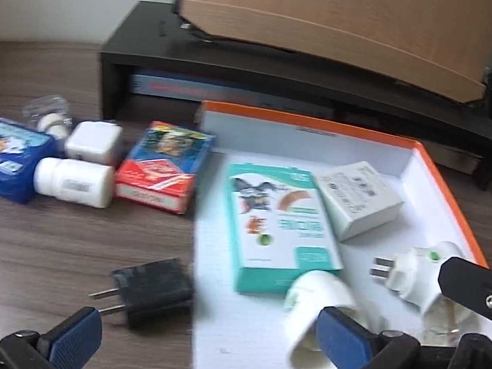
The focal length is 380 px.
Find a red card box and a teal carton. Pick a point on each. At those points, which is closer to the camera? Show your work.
Red card box: at (164, 166), depth: about 30.1 cm
Teal carton: at (278, 224), depth: about 25.6 cm
Compare the depths: 25.6 < 30.1
Answer: teal carton
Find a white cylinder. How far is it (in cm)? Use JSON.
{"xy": [311, 297], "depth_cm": 20.4}
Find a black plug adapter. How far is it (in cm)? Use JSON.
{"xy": [152, 293], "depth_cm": 22.2}
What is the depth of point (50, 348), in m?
0.100
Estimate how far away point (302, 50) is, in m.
0.356
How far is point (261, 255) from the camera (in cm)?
23.8
